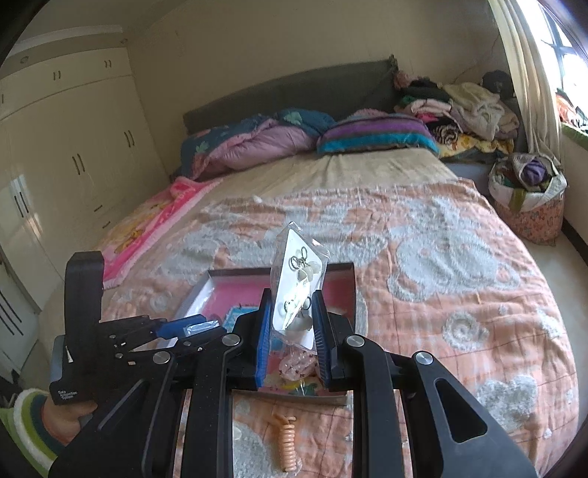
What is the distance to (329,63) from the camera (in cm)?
163.6

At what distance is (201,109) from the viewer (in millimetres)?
2002

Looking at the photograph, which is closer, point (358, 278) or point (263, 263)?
point (358, 278)

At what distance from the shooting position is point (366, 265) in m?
0.41

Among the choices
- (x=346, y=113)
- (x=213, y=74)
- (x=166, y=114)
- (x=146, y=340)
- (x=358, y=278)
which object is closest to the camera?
(x=146, y=340)

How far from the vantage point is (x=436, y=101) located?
43.50 inches

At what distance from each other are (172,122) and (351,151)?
2308mm

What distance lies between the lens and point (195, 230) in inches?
29.12

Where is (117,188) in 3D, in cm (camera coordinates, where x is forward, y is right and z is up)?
(195.8, -198.2, 57.2)

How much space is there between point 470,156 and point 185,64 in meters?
2.88

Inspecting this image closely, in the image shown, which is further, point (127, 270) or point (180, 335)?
point (127, 270)

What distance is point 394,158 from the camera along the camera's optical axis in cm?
88.8

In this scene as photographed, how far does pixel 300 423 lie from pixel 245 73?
2542 mm

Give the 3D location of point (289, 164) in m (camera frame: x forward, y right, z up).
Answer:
(1.171, -0.025, 0.393)

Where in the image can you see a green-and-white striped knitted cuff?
(28, 424)

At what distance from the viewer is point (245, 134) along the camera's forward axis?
127.0cm

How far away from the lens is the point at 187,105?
2087mm

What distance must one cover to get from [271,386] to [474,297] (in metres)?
0.33
